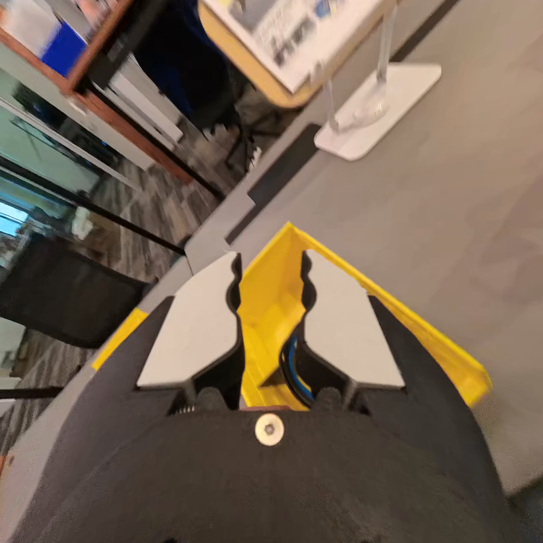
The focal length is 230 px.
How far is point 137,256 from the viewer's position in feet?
9.16

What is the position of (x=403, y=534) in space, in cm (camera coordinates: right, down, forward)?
(2.1, 4.2, 3.7)

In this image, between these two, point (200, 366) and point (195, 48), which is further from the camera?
point (195, 48)

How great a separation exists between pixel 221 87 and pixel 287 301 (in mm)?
1917

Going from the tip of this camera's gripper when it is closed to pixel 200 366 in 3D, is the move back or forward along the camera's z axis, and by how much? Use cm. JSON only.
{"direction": "back", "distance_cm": 7.7}

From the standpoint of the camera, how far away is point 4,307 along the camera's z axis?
93.7 centimetres

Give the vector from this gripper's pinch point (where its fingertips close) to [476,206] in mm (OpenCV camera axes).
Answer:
(281, -78, 170)

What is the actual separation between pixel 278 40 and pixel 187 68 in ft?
6.11

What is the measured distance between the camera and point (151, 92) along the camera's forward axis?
3.27m

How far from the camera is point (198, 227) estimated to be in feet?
7.19

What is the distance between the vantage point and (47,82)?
2851mm

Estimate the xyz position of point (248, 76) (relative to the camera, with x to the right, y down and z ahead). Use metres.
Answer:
(-0.039, -0.328, 0.383)

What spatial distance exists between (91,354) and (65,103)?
3274 millimetres

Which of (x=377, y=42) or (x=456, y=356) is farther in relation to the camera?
(x=377, y=42)

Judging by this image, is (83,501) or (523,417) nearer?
(83,501)

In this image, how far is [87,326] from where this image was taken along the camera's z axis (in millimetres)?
1053

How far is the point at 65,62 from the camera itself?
3.583 ft

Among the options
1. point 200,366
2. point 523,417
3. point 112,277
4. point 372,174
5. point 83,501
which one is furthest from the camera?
point 112,277

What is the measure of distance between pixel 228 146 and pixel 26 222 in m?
5.13

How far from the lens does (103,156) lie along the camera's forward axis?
15.028ft

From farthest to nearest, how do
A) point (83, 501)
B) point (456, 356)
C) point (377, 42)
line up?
1. point (377, 42)
2. point (456, 356)
3. point (83, 501)

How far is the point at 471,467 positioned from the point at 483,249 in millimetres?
342

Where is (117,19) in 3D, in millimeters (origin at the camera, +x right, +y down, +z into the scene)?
(-728, -1186, 1074)

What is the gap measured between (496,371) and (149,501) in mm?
338

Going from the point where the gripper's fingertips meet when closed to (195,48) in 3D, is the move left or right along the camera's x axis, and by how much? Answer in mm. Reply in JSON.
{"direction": "left", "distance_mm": 547}

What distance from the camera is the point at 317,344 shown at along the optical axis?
0.07 meters

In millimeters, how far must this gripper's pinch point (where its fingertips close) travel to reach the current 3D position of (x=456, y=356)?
192
